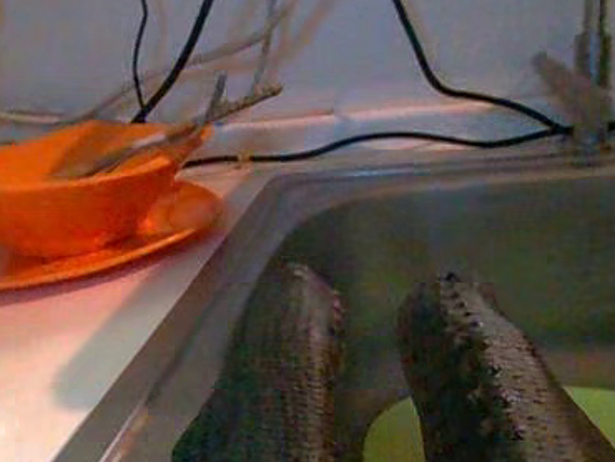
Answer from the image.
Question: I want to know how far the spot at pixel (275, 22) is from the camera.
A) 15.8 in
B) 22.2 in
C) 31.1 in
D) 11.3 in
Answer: B

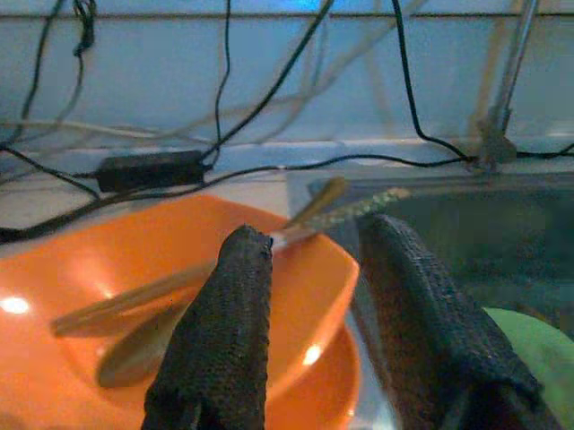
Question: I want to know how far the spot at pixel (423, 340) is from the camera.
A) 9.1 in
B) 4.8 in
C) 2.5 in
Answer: C

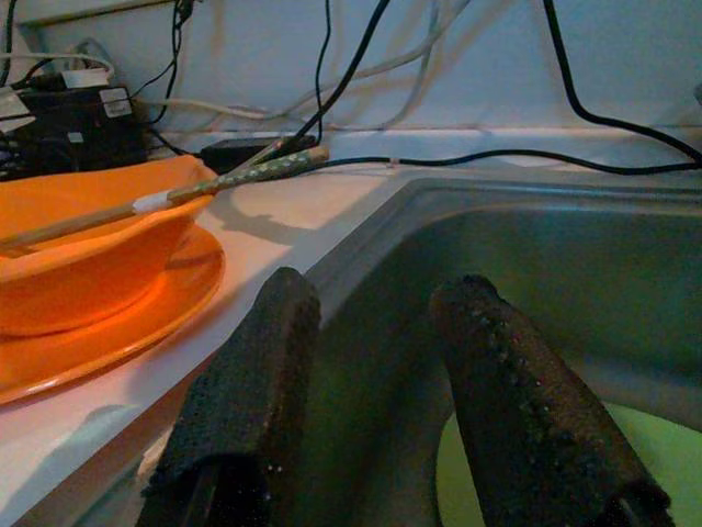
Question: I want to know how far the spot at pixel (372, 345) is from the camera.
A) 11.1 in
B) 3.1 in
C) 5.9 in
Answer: A

